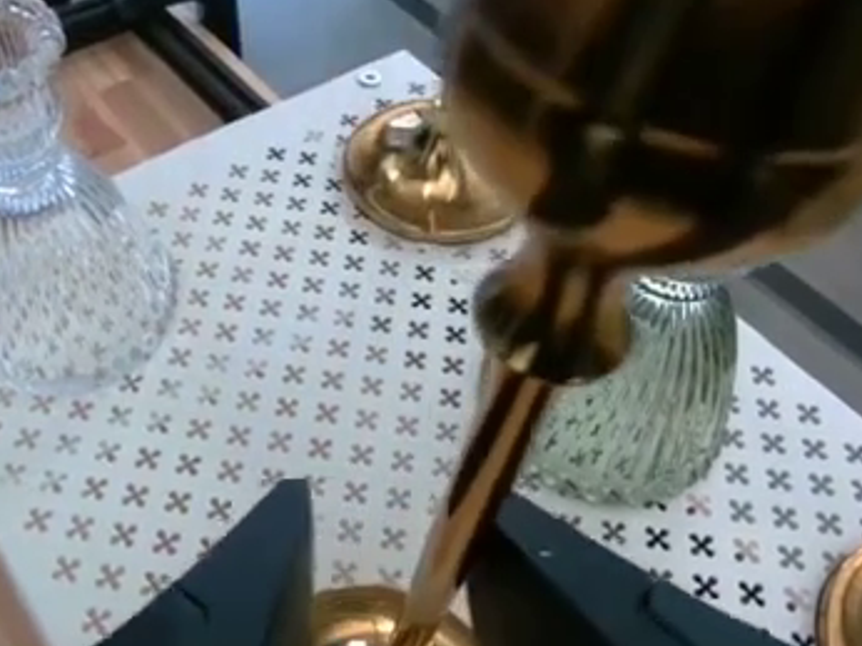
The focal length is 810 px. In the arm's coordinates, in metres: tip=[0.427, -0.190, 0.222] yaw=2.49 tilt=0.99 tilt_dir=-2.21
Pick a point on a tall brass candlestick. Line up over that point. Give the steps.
Tall brass candlestick: pixel (698, 81)
Spot straight below the gripper: (405, 525)
Gap right in the image ~ 0.013 m
Gap up in the image ~ -0.007 m (measured in the arm's xy plane; from this camera angle, the point appears above the landing spot)
Image right, in the arm's axes = (cos(yaw), sin(yaw)) = (cos(2.49), sin(2.49)) = (-0.795, 0.606)
Image up, in the arm's axes = (-sin(yaw), cos(yaw)) = (-0.606, -0.795)
Move = gap right * image right + gap up * image up = 0.013 * (-0.795, 0.606) + (-0.007) * (-0.606, -0.795) = (-0.006, 0.013) m
Goal = tip + move = (0.427, -0.190) + (-0.006, 0.013) = (0.421, -0.177) m
Length of the move = sqrt((-0.006)**2 + 0.013**2) = 0.014 m
Lined up before the move (within 0.02 m)? 0.014 < 0.02, so yes
